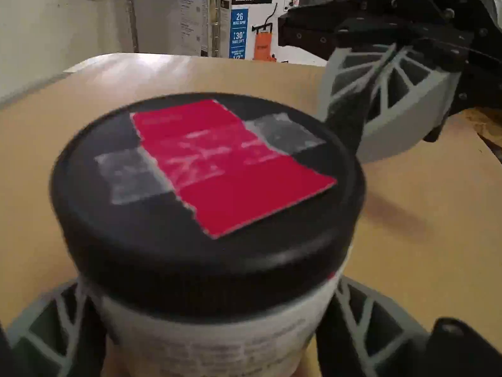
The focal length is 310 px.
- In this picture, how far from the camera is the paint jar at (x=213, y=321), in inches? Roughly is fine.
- The camera is 2 inches from the paint jar at (x=213, y=321).
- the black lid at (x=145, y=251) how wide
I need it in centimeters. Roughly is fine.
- 6 centimeters wide.
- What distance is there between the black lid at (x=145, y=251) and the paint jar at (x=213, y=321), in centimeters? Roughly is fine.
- It's about 2 centimeters.
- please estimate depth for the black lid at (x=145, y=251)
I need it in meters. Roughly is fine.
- Its depth is about 0.05 meters.
